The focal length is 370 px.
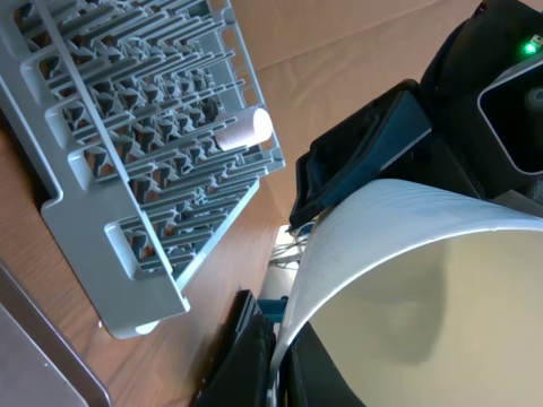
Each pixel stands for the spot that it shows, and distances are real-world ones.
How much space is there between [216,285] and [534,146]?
53.0 cm

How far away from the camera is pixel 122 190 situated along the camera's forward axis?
32.2cm

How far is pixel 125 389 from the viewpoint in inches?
15.33

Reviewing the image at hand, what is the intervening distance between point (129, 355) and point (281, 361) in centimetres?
39.3

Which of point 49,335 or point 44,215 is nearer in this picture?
point 49,335

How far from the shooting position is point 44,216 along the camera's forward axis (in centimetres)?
34.6

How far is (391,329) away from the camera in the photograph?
5.44 inches

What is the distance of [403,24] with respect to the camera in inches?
29.43

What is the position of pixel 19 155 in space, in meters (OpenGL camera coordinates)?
(-0.234, 0.045, -0.340)

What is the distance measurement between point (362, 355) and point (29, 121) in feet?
1.067

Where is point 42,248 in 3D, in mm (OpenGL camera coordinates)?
(-213, -42, -341)

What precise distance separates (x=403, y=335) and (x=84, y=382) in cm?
32.6

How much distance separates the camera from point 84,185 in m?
0.329

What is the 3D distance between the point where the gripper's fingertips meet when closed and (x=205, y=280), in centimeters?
51.1

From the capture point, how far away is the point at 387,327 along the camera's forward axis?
0.452 ft

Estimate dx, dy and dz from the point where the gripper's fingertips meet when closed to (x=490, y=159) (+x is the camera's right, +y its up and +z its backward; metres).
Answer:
(0.100, 0.054, -0.070)

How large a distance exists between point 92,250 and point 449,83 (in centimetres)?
32.8

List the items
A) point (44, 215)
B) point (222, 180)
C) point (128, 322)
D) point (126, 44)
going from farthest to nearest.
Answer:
point (222, 180), point (126, 44), point (128, 322), point (44, 215)

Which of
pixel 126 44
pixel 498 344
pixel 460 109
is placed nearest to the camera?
pixel 498 344

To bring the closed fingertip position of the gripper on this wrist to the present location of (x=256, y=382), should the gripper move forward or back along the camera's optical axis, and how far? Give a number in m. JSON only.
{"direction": "back", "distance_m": 0.033}

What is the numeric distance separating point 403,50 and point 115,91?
23.38 inches

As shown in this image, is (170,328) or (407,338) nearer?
(407,338)

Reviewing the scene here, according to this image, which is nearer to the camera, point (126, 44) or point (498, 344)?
point (498, 344)

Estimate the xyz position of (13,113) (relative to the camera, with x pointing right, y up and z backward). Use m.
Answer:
(-0.223, 0.078, -0.316)

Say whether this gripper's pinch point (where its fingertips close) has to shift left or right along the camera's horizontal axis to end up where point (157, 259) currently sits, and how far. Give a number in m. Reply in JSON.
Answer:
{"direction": "left", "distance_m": 0.106}

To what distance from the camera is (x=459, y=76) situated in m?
0.180

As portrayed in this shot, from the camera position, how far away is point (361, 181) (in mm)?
179
